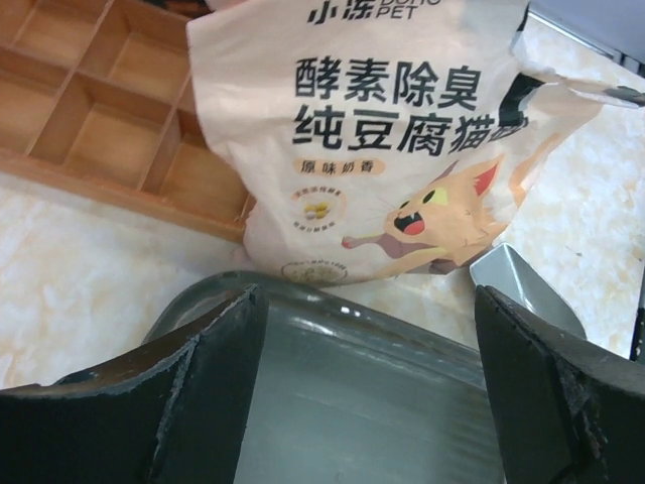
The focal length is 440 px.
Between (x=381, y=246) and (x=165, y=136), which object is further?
(x=165, y=136)

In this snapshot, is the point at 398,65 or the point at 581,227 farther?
the point at 581,227

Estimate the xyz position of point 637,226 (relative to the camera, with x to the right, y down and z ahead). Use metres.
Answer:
(0.373, -0.019, 0.476)

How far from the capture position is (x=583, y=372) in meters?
0.072

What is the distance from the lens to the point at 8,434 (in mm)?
52

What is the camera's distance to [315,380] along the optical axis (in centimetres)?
38.5

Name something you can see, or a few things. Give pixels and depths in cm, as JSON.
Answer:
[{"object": "printed peach bag", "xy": [389, 131], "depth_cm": 25.1}, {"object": "orange compartmented organiser", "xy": [67, 111], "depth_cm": 39.1}]

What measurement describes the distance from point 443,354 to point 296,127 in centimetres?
19.7

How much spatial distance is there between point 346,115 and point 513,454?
188 mm

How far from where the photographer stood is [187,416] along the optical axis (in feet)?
0.296

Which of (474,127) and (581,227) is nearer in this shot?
(474,127)

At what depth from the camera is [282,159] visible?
0.845 feet

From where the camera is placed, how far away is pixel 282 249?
307 mm

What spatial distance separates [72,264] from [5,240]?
5.5cm

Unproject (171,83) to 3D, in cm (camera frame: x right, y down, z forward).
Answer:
(-14.4, -15.3, 43.6)

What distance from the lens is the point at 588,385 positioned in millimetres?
68

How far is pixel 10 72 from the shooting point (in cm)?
41.4

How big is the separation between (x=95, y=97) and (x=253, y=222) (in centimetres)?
21.2
